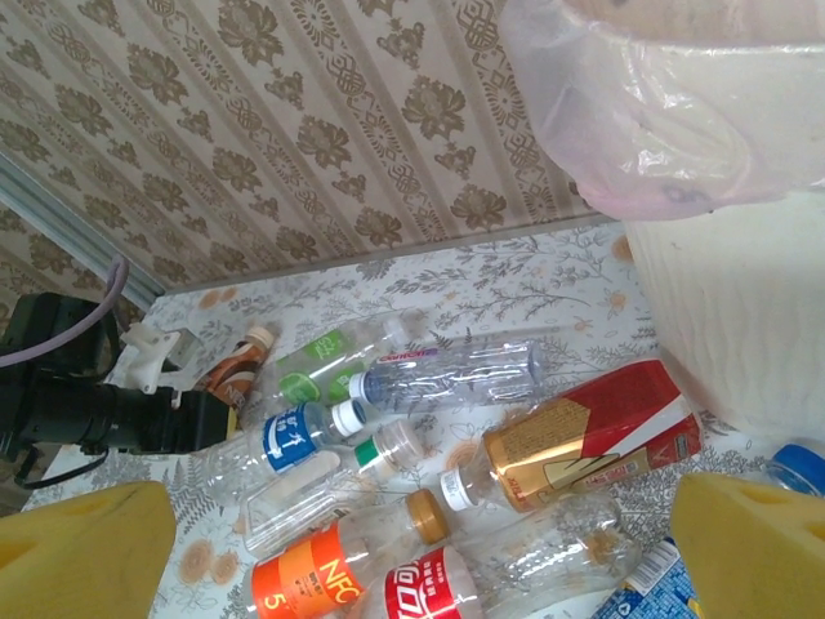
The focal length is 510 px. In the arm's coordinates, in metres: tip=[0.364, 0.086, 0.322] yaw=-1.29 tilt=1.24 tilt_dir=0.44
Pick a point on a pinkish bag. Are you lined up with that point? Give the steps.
Pinkish bag: pixel (645, 116)
Spot straight below the gripper: below the picture
Error right in the picture ≈ 0.081 m
Error up in the picture ≈ 0.141 m
Picture right, in the arm's axes = (cos(yaw), sin(yaw)) = (cos(-1.29), sin(-1.29)) = (0.277, -0.961)
Picture up, in the arm's axes = (-sin(yaw), cos(yaw)) = (0.961, 0.277)
Move = error right × picture right + error up × picture up = 0.081 × (0.277, -0.961) + 0.141 × (0.961, 0.277) = (0.158, -0.039) m
New position = tip + move = (0.364, 0.086) + (0.158, -0.039) = (0.522, 0.047) m
Length of the move = √(0.158² + (-0.039)²) = 0.163 m
Lined up (within 0.02 m)? 0.163 ≥ 0.02, so no
